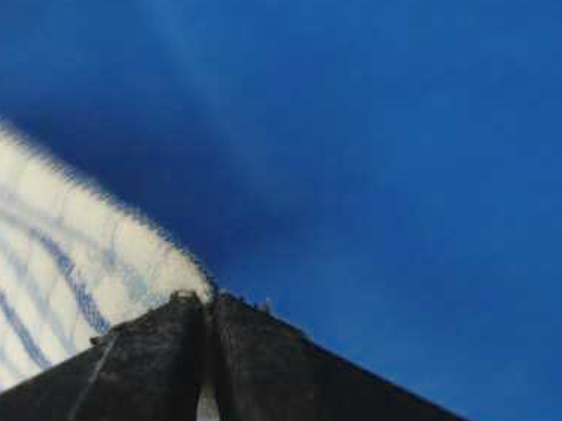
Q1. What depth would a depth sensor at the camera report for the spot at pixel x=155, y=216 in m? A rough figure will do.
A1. About 0.33 m from the camera.

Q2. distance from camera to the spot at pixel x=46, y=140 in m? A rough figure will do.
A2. About 0.34 m.

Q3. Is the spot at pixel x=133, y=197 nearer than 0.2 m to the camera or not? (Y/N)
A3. N

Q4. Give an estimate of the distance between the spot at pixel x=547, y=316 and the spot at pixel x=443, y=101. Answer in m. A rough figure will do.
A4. Straight line: 0.08 m.

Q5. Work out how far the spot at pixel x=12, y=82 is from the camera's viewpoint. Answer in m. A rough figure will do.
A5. Depth: 0.34 m.

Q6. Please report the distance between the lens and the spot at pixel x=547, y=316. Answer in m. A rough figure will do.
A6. Approximately 0.34 m.

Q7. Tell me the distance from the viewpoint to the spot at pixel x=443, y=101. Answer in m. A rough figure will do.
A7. I'd say 0.36 m.

